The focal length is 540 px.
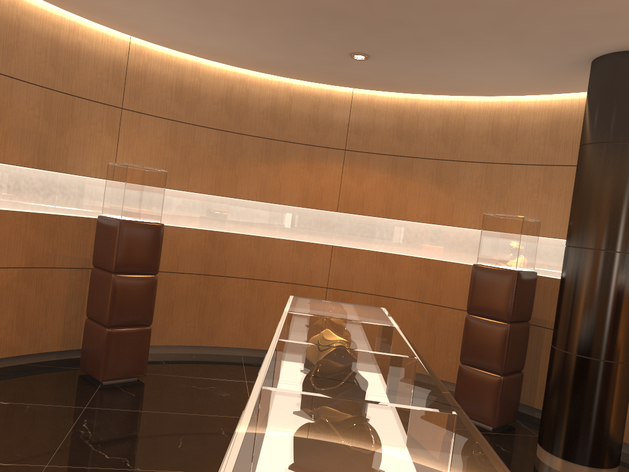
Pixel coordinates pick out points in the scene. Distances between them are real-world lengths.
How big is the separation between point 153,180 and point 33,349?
6.56 feet

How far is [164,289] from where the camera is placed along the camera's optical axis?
6.06 metres

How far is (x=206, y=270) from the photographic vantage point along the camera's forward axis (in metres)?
6.27

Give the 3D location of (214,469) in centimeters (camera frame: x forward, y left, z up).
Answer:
(358, 66, -154)

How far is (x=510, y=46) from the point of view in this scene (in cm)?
440

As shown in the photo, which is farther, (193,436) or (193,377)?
(193,377)

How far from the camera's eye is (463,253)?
613cm

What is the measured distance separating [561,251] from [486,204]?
36.8 inches

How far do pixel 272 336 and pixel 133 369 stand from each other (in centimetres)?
188

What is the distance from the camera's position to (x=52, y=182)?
16.9 ft

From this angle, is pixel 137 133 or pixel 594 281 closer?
pixel 594 281

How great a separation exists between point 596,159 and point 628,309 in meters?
1.18

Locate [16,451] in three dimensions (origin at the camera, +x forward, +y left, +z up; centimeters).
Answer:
(348, 190, -138)

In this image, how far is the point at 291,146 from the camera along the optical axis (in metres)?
6.46

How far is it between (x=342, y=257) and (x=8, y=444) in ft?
12.9

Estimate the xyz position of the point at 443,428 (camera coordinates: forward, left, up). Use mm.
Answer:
(1377, -327, -487)

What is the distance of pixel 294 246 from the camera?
6.51 metres

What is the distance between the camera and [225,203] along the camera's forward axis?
6296 millimetres

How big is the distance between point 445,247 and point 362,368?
180 inches

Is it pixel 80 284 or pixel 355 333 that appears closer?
pixel 355 333

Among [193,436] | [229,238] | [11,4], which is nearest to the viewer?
[193,436]

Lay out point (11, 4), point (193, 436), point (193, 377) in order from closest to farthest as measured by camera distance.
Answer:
point (193, 436)
point (11, 4)
point (193, 377)

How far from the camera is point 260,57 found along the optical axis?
18.5ft
